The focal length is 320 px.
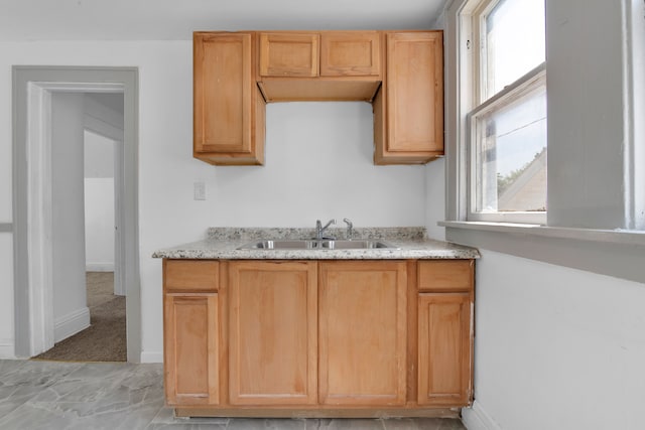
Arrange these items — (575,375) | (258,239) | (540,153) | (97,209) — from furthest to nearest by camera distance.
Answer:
(97,209)
(258,239)
(540,153)
(575,375)

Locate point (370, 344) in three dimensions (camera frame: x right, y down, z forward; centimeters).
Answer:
(24, 64, 159)

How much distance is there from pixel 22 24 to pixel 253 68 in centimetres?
159

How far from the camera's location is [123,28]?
2.12 metres

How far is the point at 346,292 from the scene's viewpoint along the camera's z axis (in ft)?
5.19

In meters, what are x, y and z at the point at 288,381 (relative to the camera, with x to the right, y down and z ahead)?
(-0.17, 0.82, 1.59)

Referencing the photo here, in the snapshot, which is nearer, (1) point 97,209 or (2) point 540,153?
(2) point 540,153

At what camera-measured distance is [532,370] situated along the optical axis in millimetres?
1215

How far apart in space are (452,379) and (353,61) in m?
1.79

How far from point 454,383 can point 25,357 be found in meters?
2.86

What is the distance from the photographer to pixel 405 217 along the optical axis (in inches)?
90.2

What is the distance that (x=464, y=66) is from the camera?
5.71 feet

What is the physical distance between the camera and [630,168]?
2.63 ft

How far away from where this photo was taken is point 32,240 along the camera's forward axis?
2.31 m

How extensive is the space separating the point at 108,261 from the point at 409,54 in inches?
244

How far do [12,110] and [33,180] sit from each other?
52 centimetres

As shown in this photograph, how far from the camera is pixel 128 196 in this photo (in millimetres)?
2256

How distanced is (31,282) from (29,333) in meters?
0.37

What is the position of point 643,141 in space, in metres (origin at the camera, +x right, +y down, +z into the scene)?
(0.79, -0.18, 0.80)

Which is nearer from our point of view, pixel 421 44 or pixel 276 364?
pixel 276 364

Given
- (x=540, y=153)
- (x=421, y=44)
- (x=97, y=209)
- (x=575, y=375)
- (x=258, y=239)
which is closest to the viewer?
(x=575, y=375)

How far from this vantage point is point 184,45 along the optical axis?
227cm

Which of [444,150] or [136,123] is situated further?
[136,123]
